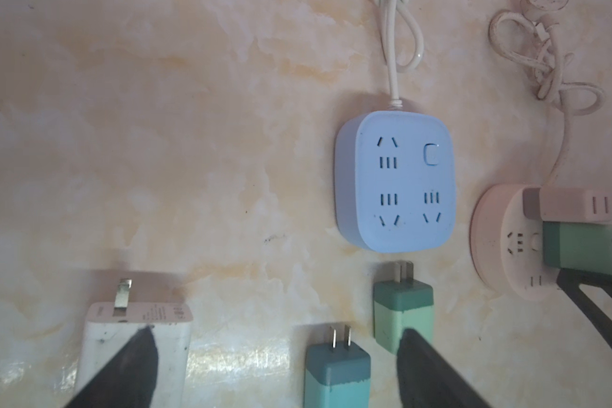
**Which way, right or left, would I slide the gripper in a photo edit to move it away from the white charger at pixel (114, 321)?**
right

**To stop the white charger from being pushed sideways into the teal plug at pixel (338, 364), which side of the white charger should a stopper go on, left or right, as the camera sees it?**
right

